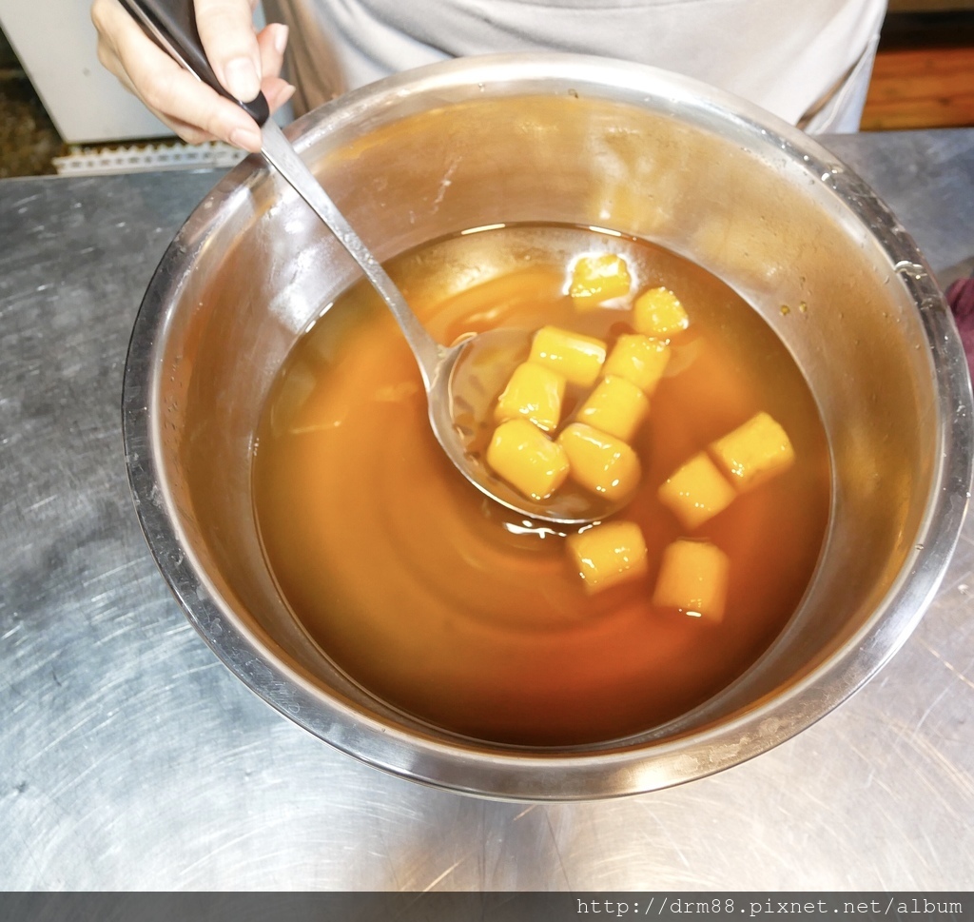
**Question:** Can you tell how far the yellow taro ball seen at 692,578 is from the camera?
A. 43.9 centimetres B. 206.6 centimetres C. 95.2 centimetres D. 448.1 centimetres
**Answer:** A.

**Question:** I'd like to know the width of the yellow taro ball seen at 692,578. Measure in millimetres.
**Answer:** 30 millimetres

